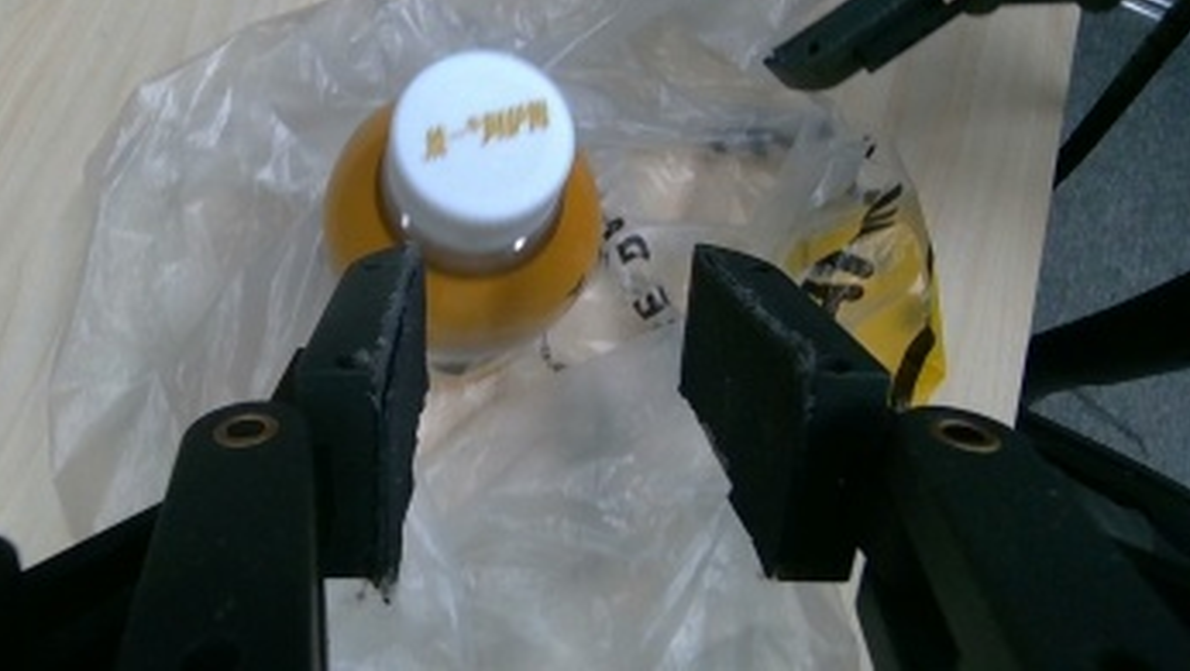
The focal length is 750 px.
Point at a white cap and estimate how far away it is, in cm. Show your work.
Position in the image: (479, 149)
Edges: (442, 261), (511, 55)
Size in the image = √((511 - 442)² + (261 - 55)²) = 217 px
Actual size ≈ 3.6 cm
Depth = focal length · actual size / size in the image = 750 · 3.6 / 217 = 12.4 cm
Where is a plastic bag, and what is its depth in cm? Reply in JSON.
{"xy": [730, 166], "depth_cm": 29.6}
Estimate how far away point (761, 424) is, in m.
0.08
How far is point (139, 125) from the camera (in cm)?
22.6
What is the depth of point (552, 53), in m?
0.26
